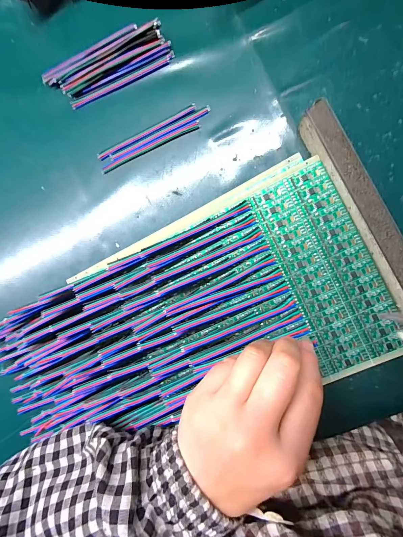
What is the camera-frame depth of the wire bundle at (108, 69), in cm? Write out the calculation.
Edge pixels: (44, 84), (161, 24)
Actual span parallel to the image plane ~ 11.7 cm
Span in pixels = sqrt((161 - 44)**2 + (84 - 24)**2) = 131 px
Focal length ~ 270 px
Depth = focal length * actual span / span in pixels = 270 * 11.7 / 131 = 24.1 cm
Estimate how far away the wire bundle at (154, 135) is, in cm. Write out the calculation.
Edge pixels: (104, 162), (210, 109)
Actual span parallel to the image plane ~ 10.7 cm
Span in pixels = sqrt((210 - 104)**2 + (162 - 109)**2) = 119 px
Depth = focal length * actual span / span in pixels = 270 * 10.7 / 119 = 24.3 cm
